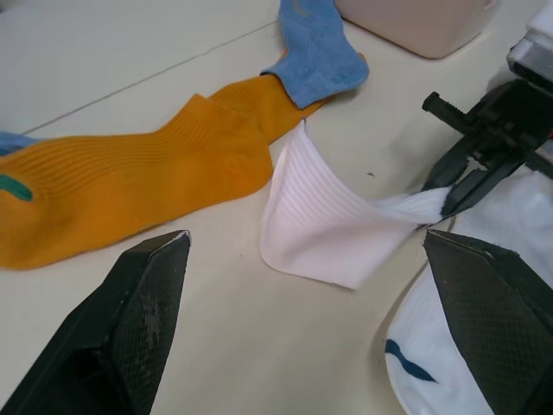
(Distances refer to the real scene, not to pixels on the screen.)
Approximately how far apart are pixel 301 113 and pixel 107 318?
27.6 centimetres

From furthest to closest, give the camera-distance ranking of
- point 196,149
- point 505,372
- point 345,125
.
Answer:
point 345,125 → point 196,149 → point 505,372

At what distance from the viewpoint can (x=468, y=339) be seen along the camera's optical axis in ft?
0.26

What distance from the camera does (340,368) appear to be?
0.618 ft

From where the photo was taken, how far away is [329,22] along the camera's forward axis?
391 millimetres

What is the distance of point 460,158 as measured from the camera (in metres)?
0.22

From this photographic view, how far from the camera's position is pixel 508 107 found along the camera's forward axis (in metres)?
0.21

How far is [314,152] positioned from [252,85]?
0.15 meters

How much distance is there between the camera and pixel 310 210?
0.20 m

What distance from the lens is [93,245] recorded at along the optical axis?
8.44 inches

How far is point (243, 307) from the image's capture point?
0.20m

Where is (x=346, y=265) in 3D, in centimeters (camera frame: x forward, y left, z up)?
(21.9, -4.6, -3.8)

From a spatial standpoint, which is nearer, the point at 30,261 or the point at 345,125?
the point at 30,261

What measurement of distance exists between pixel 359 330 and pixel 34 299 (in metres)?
0.19

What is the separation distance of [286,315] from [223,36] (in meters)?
0.32

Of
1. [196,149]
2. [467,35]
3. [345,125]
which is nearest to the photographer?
[196,149]

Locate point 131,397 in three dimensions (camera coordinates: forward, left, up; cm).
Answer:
(6.3, 2.7, -3.5)

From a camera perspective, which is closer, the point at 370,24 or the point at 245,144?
the point at 245,144

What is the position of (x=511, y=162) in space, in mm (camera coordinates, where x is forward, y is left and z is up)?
(204, -143, 27)

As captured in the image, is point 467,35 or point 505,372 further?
point 467,35

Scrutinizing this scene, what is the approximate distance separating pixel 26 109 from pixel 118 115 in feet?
0.26

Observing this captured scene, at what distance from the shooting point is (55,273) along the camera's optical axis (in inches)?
8.23
